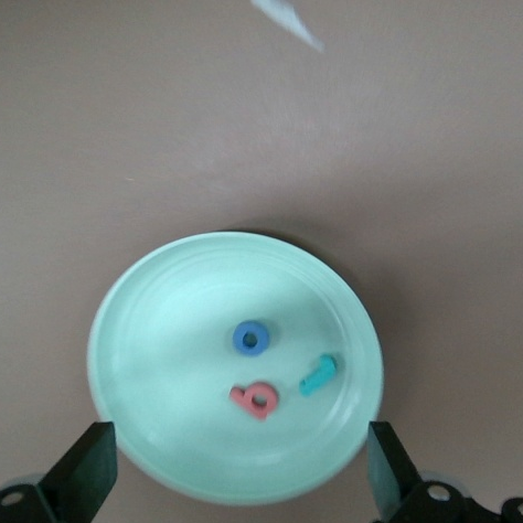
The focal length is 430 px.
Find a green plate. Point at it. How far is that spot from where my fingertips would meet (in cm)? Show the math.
Where the fingertips would meet: at (243, 431), depth ≈ 16.4 cm
Green plate: at (233, 376), depth ≈ 30.6 cm
Ahead = object depth - fingertip depth = 30.6 - 16.4 = 14.2 cm
Right of the fingertips ≈ -1.6 cm
Down from the fingertips ≈ 1.4 cm
Distance = √(ahead² + right² + down²) = √(14.2² + (-1.6)² + 1.4²) = 14.4 cm
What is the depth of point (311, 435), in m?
0.307
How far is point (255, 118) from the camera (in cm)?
27.1
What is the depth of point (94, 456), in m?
0.131
